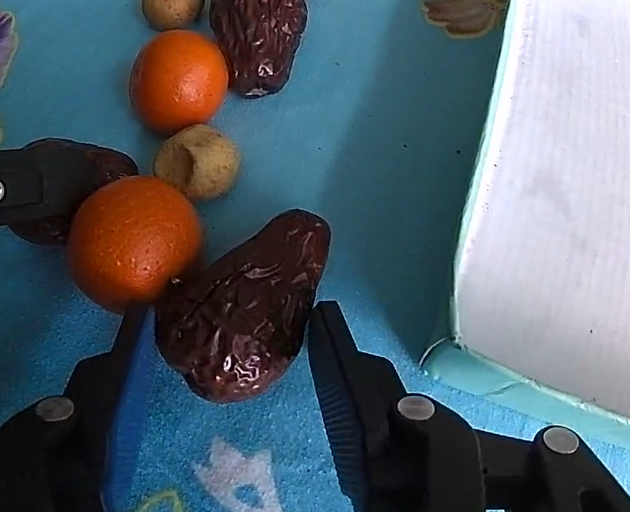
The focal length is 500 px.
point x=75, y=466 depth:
6.6cm.
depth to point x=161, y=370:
12.8cm.
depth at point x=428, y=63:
17.5cm.
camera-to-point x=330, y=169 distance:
15.4cm.
